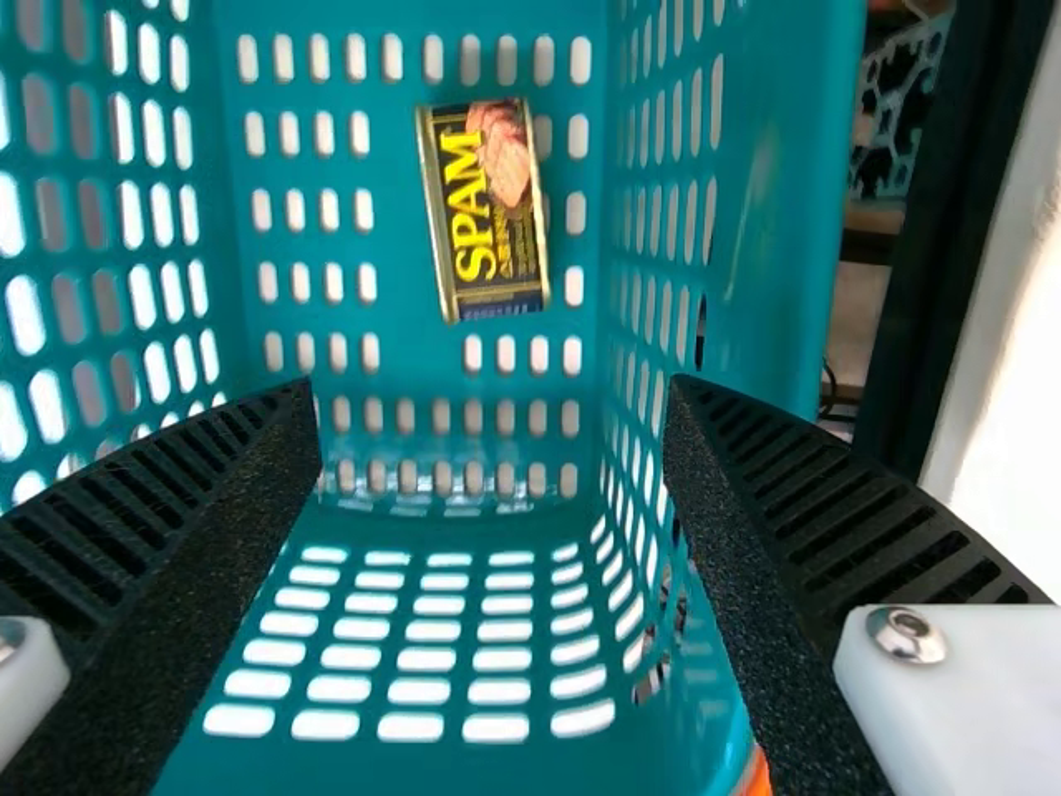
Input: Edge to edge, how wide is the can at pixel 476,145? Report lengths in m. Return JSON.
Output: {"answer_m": 0.042}
